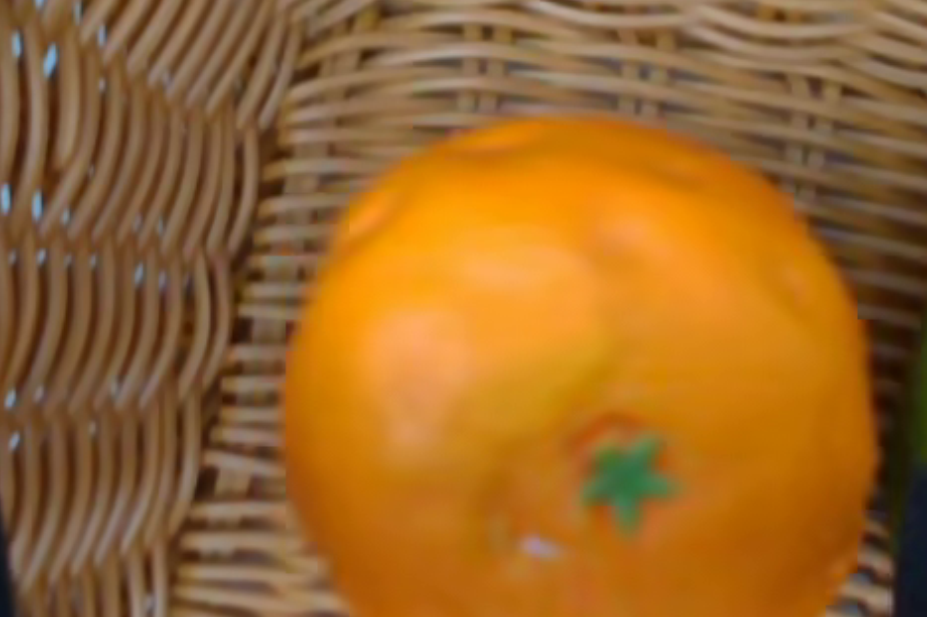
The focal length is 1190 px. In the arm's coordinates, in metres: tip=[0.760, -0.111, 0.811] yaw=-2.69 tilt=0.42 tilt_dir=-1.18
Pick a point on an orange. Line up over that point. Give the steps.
Orange: at (582, 447)
Going straight down, the gripper lands at: (447, 510)
Gap right in the picture ≈ 0.015 m
Gap up in the picture ≈ 0.007 m
Picture right, in the arm's axes = (cos(yaw), sin(yaw)) = (cos(-2.69), sin(-2.69)) = (-0.900, -0.436)
Picture up, in the arm's axes = (-sin(yaw), cos(yaw)) = (0.436, -0.900)
Move = gap right * picture right + gap up * picture up = 0.015 * (-0.900, -0.436) + 0.007 * (0.436, -0.900) = (-0.010, -0.013) m
New position = tip + move = (0.760, -0.111) + (-0.010, -0.013) = (0.750, -0.124) m
Length of the move = sqrt((-0.010)^2 + (-0.013)^2) = 0.016 m
Lined up before the move (within 0.02 m)? 0.016 < 0.02, so yes
